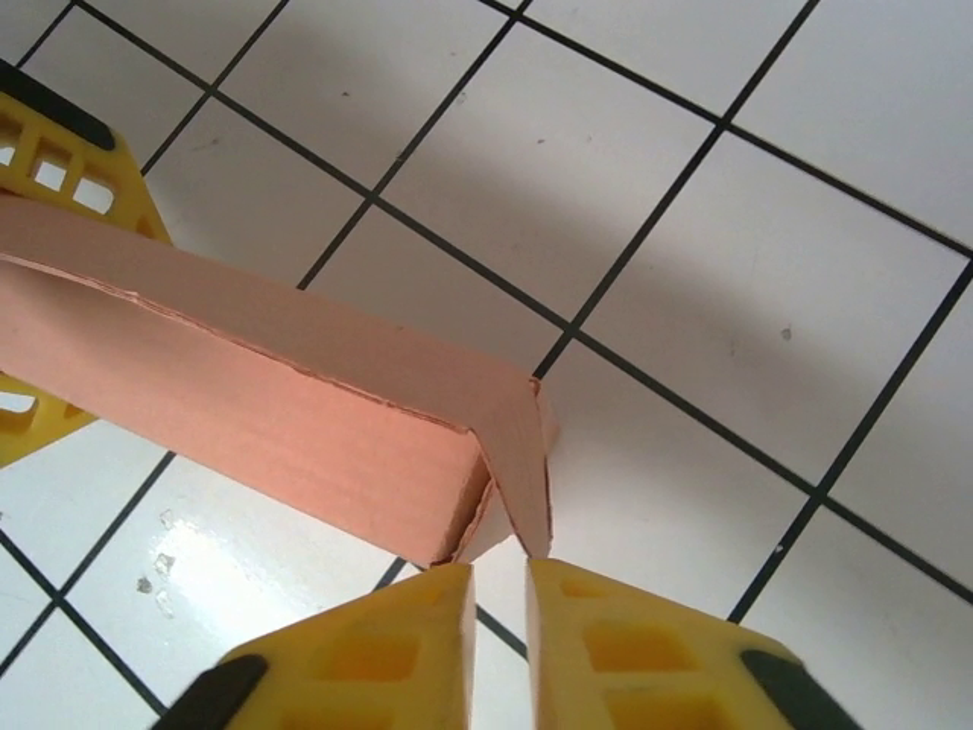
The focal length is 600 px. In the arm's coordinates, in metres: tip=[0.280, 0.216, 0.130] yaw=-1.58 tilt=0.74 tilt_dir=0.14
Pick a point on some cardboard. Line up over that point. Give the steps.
Cardboard: pixel (397, 434)
Spot straight below the gripper: (545, 561)
Gap right in the picture ≈ -0.027 m
Gap up in the picture ≈ 0.031 m
Picture right, in the arm's axes = (cos(yaw), sin(yaw)) = (cos(-1.58), sin(-1.58)) = (-0.009, -1.000)
Picture up, in the arm's axes = (-sin(yaw), cos(yaw)) = (1.000, -0.009)
Move = gap right * picture right + gap up * picture up = -0.027 * (-0.009, -1.000) + 0.031 * (1.000, -0.009) = (0.031, 0.027) m
New position = tip + move = (0.280, 0.216) + (0.031, 0.027) = (0.311, 0.243) m
Distance to move = sqrt(0.031^2 + 0.027^2) = 0.041 m
Lined up to begin with (within 0.02 m)? 0.041 >= 0.02, so no
